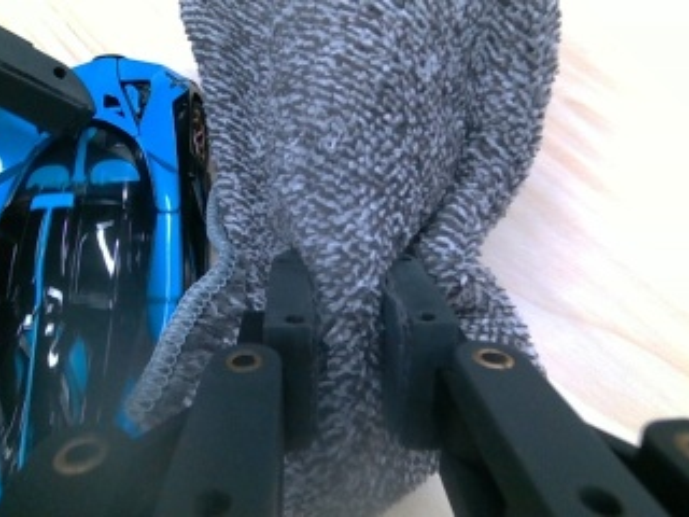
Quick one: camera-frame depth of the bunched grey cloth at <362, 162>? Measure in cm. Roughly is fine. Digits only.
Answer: 8
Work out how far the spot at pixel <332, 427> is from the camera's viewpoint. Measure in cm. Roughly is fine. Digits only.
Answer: 8
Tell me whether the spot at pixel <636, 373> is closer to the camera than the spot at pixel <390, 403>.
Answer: no
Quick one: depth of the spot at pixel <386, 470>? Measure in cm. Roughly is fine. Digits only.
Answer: 8
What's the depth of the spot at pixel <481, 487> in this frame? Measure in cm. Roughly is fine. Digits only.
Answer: 6
